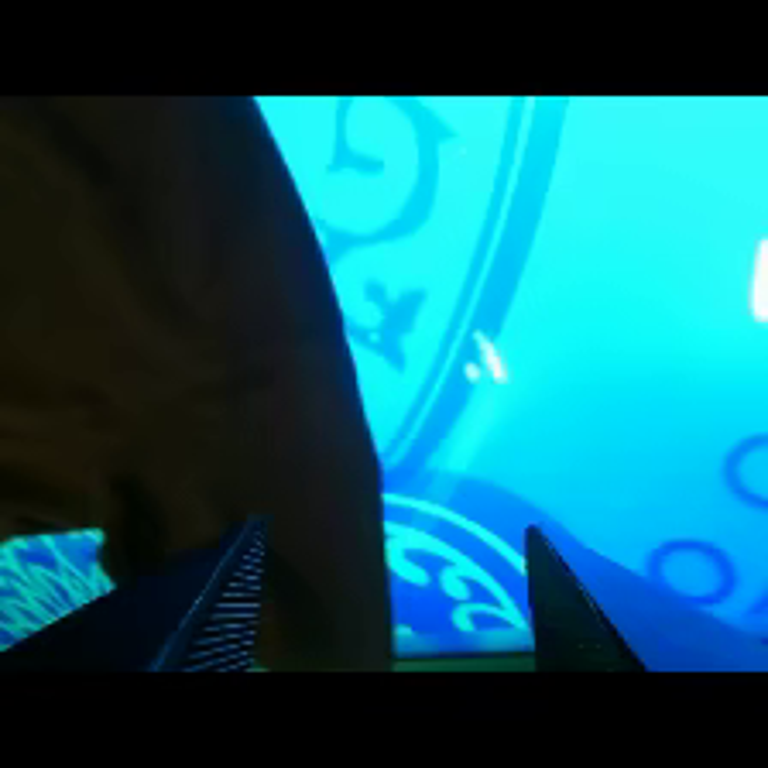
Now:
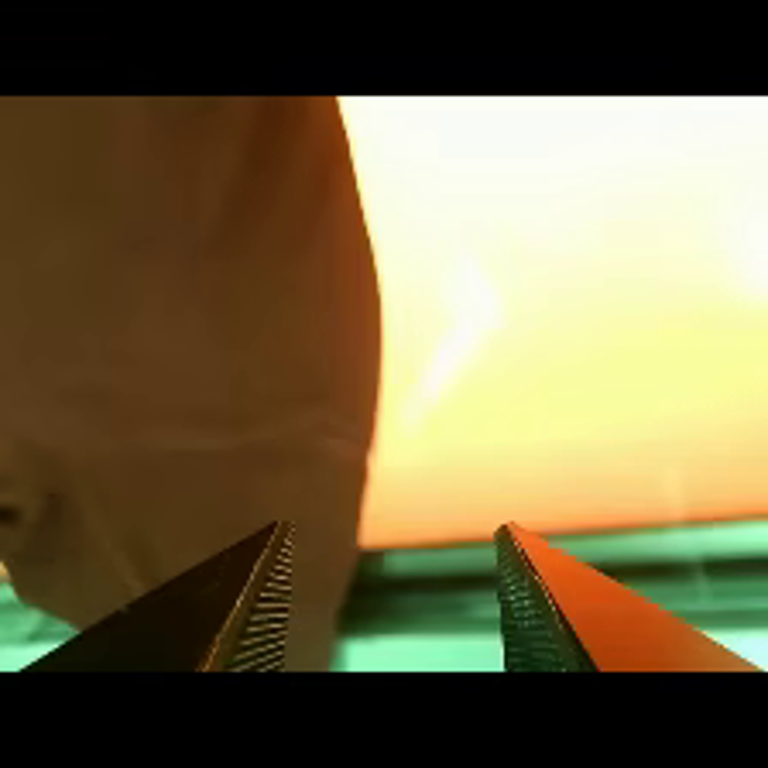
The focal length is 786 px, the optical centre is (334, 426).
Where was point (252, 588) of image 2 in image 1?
on the gripper
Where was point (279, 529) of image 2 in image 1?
on the gripper
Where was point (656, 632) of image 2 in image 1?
on the gripper
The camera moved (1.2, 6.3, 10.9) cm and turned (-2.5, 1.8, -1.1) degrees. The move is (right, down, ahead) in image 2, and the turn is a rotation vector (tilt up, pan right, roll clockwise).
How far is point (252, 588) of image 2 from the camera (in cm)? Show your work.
Same point in image 1: it moves with the camera, so can't triangulate
Depth ≈ 13.6 cm
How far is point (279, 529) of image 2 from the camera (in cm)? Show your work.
Same point in image 1: it moves with the camera, so can't triangulate
Depth ≈ 16.1 cm
